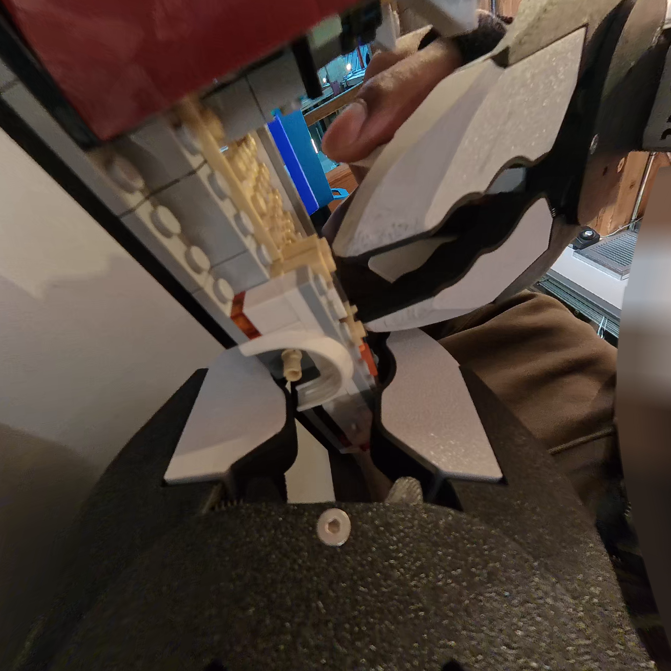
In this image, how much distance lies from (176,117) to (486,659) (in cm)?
8.9

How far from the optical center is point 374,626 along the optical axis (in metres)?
0.039

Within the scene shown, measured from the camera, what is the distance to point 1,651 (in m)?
0.061

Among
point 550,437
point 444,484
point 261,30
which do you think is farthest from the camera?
point 550,437

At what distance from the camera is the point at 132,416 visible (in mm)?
112

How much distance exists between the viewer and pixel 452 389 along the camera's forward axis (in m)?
0.084

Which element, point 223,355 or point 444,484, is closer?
point 444,484

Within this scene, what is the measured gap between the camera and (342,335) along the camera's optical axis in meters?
0.072

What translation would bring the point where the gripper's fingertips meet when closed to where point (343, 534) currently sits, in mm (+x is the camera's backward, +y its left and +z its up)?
(94, -2, -45)

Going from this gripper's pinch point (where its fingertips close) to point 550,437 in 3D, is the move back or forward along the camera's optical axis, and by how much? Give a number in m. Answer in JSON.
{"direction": "forward", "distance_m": 0.104}

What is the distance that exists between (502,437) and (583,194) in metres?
0.108

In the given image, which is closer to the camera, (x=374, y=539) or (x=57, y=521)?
(x=374, y=539)

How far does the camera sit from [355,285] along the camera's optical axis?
0.110 m

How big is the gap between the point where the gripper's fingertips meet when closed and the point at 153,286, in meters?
0.103

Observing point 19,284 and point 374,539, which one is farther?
point 19,284

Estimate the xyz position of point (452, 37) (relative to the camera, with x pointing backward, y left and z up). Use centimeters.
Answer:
(-8.6, -3.6, 9.1)

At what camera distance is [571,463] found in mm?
238

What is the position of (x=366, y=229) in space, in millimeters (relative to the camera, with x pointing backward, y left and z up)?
(-70, -8, 27)

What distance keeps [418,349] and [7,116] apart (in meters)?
0.102

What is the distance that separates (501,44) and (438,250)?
0.052 meters

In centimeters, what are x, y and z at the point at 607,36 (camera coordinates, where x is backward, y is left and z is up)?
(-8.6, -8.3, 9.1)

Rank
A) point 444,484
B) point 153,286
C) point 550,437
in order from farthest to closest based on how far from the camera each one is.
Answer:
point 550,437 > point 153,286 > point 444,484

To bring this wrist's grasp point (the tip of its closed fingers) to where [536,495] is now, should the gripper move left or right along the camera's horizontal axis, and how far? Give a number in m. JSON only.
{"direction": "right", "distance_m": 0.042}

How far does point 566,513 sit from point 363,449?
6.7 cm

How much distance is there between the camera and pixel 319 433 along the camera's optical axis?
10.1cm

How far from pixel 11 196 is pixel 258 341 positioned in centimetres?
12.2

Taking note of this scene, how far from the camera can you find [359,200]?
7.2 cm
